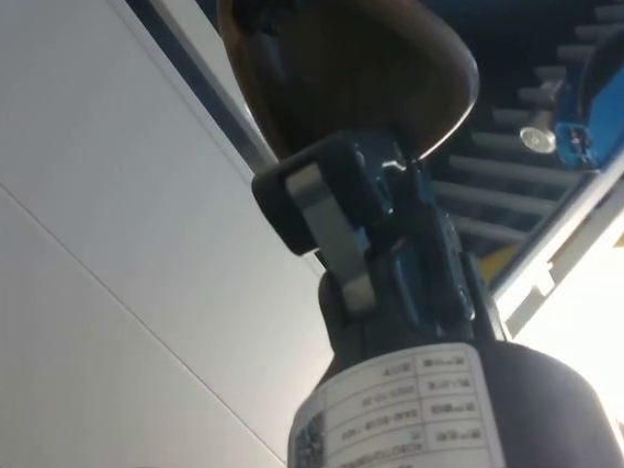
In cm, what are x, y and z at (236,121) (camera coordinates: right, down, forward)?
(-18.5, -27.6, 163.0)

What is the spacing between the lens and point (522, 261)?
2.345 metres

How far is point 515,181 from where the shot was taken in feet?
11.764

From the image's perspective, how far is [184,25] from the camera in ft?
4.974

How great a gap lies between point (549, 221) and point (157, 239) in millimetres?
1481

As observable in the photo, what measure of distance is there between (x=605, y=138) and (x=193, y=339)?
5.083 ft

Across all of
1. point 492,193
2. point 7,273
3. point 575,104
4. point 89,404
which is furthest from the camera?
point 492,193

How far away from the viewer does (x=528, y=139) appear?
8.352 ft

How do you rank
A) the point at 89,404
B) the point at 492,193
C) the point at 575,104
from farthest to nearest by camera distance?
1. the point at 492,193
2. the point at 575,104
3. the point at 89,404

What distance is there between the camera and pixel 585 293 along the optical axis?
7.889 feet

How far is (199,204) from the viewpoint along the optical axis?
4.723 feet

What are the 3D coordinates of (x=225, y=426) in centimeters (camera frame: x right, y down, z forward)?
(-21.5, 48.0, 165.2)

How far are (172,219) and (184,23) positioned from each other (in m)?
0.454

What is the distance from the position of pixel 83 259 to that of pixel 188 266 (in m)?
0.226

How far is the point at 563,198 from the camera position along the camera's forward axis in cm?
234.4

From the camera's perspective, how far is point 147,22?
1488mm

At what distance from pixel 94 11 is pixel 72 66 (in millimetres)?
106

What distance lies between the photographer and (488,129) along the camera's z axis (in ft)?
13.091

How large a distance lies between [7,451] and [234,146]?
798 millimetres

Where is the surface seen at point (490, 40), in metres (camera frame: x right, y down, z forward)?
(1.006, -1.093, 3.818)

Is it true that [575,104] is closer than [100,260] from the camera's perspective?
No

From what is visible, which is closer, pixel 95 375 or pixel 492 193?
pixel 95 375

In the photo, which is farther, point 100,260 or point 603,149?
point 603,149
